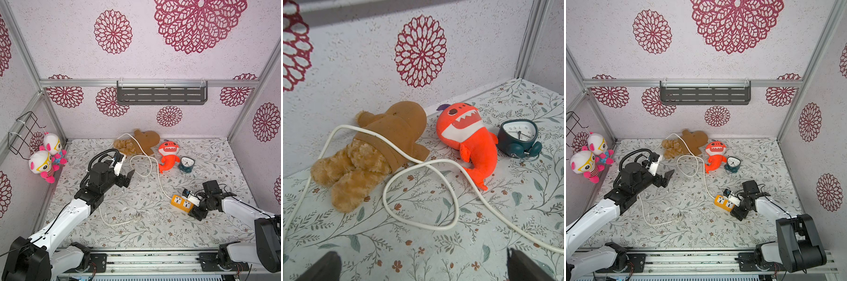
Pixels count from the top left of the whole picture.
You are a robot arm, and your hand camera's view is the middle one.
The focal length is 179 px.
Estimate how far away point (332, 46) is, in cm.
37.0
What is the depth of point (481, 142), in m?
0.398
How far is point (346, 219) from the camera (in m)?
0.360
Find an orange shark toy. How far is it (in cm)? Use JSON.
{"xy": [474, 142], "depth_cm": 40.3}
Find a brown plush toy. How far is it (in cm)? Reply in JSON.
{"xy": [380, 150], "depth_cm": 36.4}
